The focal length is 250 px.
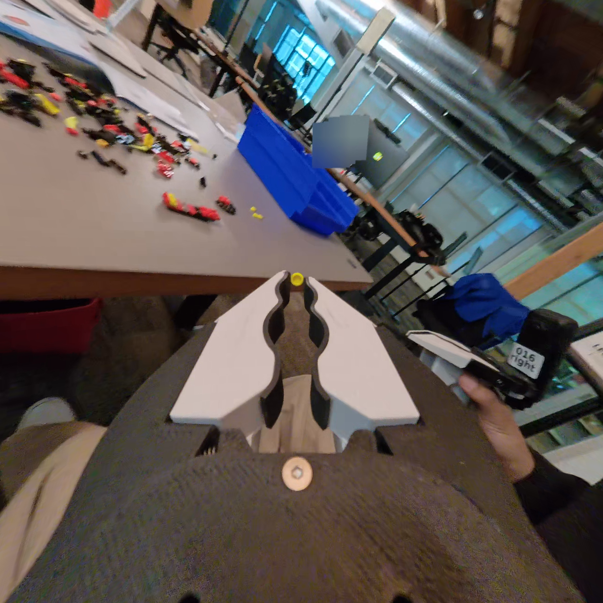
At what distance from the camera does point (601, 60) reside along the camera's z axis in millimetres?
2817

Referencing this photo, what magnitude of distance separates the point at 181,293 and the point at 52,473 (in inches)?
6.85

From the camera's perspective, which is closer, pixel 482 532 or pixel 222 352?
pixel 482 532

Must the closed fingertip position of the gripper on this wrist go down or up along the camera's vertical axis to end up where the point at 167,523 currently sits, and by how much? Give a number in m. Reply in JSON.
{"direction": "down", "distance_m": 0.053}

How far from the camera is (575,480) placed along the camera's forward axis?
29.0 centimetres

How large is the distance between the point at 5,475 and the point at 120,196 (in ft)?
0.944

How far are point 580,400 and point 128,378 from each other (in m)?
4.150

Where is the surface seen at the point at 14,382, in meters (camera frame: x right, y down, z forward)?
(-0.712, 0.202, 0.627)

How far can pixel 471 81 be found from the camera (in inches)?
153.30

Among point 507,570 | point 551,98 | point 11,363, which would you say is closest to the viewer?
point 507,570

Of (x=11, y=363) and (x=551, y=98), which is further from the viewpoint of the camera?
(x=551, y=98)

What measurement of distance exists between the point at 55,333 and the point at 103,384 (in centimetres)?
20.9

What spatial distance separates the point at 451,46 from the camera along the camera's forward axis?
389.0 cm

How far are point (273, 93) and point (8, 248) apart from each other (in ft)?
9.591

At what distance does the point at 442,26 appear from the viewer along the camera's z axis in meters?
4.094

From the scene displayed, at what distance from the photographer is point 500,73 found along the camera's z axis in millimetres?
3638

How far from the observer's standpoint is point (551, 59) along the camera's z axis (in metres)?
3.251

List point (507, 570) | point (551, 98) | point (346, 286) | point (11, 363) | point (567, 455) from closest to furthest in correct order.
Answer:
point (507, 570), point (346, 286), point (11, 363), point (567, 455), point (551, 98)

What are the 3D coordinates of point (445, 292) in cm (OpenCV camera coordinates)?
(138.7, -8.3, 243.2)

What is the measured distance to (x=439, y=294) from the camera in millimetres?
2402

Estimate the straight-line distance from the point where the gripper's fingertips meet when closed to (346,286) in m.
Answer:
0.431

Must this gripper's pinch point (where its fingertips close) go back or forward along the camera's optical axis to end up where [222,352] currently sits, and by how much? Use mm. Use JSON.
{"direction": "back", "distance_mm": 70}

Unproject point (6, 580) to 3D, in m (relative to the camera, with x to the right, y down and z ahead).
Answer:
(-0.180, 0.170, 0.154)

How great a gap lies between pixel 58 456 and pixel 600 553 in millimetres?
463

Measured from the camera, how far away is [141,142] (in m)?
0.322

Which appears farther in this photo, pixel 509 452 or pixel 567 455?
pixel 567 455

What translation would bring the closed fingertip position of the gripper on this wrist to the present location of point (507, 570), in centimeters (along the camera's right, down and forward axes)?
(3.2, 5.6, -11.4)
